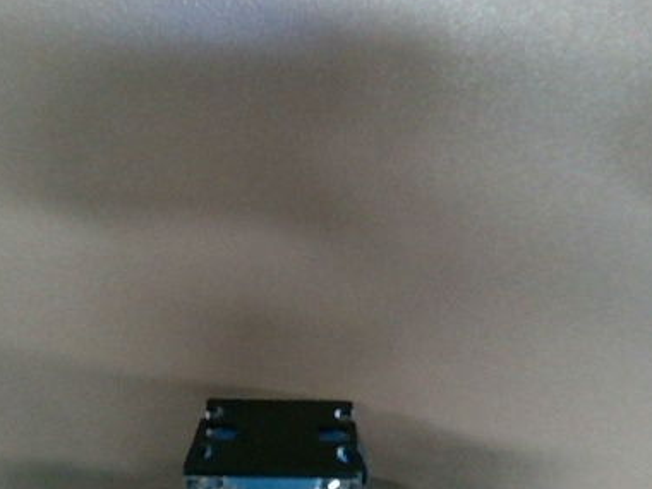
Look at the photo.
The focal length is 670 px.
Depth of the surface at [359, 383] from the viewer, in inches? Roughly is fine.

Approx. 6in

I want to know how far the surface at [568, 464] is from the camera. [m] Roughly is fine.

Approx. 0.15m

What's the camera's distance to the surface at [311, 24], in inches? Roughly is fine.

Approx. 5in

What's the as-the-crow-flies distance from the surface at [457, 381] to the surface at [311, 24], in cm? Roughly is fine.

Approx. 8cm

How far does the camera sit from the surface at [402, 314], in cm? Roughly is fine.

Approx. 14cm

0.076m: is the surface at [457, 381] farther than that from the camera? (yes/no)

Yes

